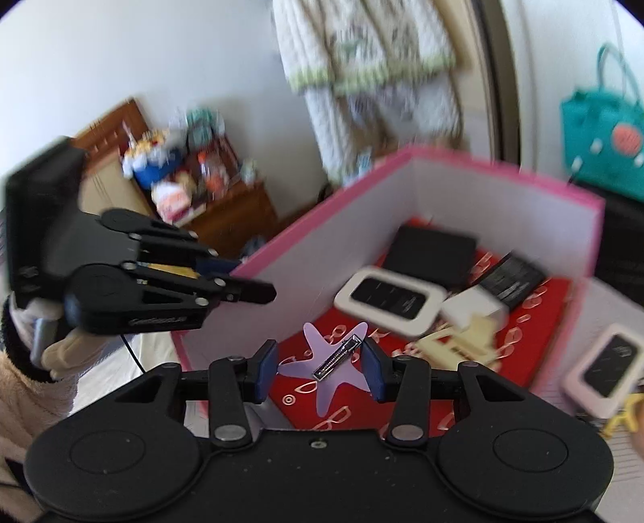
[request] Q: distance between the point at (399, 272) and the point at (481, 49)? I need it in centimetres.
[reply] Approximately 100.0 centimetres
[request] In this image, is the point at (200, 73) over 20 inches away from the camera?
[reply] Yes
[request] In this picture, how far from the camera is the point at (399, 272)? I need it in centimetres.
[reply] Approximately 28.9 centimetres
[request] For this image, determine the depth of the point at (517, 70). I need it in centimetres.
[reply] Approximately 56.6 centimetres
